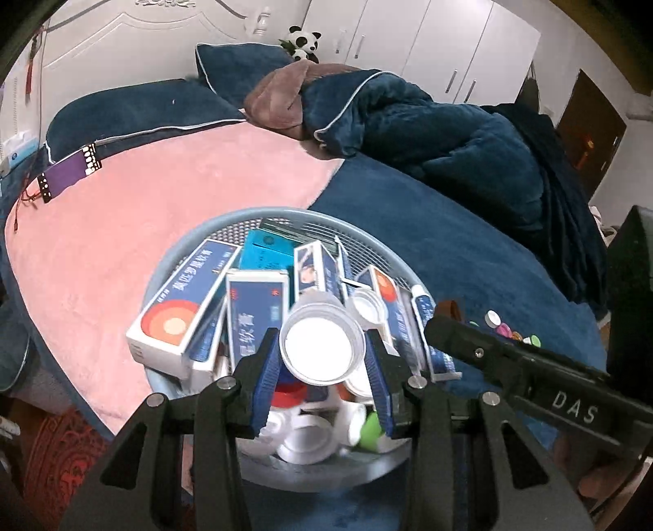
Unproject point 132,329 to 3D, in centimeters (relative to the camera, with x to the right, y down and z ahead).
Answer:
(-10.4, 3.0, 10.3)

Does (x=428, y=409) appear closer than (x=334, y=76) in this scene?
Yes

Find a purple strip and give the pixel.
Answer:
[69,174]

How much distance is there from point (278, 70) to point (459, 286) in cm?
84.9

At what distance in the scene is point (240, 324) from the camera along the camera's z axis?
5.45 inches

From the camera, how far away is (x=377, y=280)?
219 millimetres

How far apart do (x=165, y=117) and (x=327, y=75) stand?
0.54m

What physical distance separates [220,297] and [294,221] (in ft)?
0.46

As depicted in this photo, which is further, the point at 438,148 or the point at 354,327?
the point at 438,148

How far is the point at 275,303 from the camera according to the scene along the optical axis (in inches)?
5.62

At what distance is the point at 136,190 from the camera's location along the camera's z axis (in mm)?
329

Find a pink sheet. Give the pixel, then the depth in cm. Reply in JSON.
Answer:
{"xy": [143, 213], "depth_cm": 30.3}

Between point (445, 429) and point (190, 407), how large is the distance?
0.08 meters

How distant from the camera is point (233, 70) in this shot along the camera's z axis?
69.8 cm

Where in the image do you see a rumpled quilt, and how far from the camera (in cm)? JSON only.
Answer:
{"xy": [449, 135], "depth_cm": 60.8}

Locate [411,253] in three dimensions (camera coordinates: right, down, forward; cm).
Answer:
(14.8, -3.3, 42.1)

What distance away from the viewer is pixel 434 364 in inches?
7.11

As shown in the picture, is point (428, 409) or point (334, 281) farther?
point (334, 281)

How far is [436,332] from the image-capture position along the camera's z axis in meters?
0.12

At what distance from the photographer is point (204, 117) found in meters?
0.59
